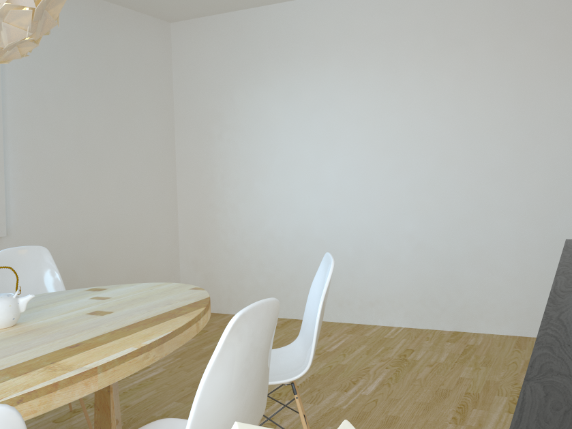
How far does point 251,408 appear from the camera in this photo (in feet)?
5.37

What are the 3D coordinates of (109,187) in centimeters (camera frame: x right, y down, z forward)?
(-142, -22, 488)

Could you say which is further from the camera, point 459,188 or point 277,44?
point 277,44

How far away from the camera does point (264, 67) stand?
516 centimetres

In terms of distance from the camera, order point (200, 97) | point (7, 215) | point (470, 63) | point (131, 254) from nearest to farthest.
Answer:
point (7, 215) → point (470, 63) → point (131, 254) → point (200, 97)

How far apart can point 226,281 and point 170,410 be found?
7.36 ft

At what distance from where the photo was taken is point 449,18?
14.5ft

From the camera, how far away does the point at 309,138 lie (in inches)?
198

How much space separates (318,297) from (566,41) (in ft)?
9.36

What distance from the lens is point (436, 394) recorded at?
11.0ft

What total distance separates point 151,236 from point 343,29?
2426mm

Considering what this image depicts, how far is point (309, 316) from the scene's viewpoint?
2570mm

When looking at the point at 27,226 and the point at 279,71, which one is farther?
the point at 279,71

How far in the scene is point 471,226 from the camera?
4.49m

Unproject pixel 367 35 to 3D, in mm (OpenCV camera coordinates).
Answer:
(649, -1433, 4729)

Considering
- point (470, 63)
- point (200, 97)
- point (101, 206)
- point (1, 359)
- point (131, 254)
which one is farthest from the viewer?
point (200, 97)

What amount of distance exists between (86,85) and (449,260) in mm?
3096

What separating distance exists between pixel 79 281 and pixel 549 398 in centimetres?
433

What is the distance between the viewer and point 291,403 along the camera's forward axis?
332 cm

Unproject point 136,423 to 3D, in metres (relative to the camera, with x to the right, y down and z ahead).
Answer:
(-0.76, 1.05, 3.14)

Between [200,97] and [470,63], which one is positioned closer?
[470,63]

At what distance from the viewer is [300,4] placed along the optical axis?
497 centimetres

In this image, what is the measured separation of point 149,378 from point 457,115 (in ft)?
9.27
